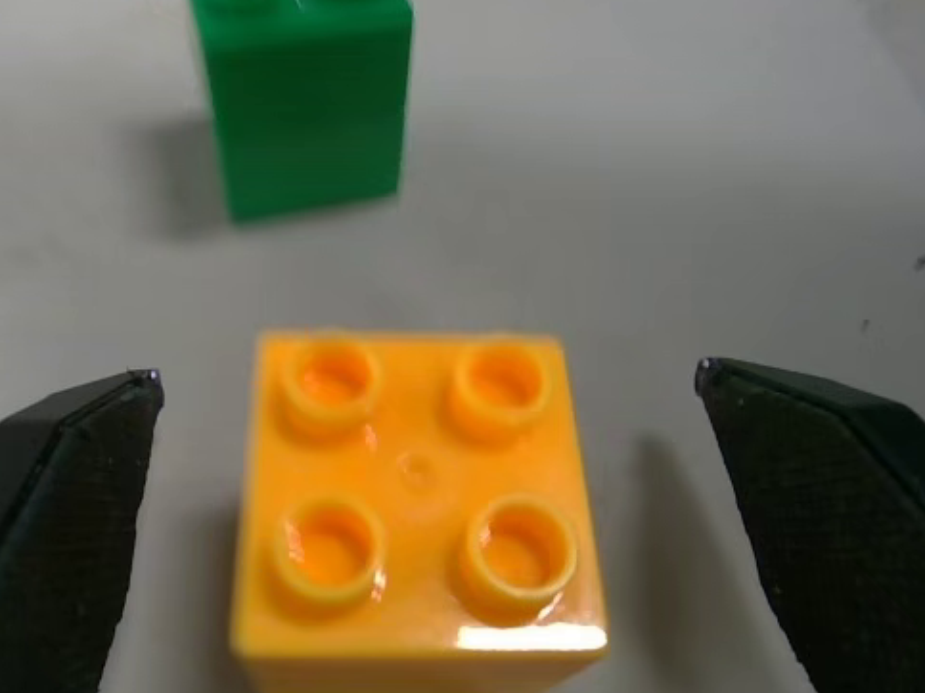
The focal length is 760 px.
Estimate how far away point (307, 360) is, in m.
0.081
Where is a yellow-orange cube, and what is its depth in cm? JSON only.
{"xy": [418, 569], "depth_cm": 7.2}
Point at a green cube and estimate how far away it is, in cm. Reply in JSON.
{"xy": [299, 4], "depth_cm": 10.8}
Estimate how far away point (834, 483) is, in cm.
7.3
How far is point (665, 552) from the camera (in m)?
0.098
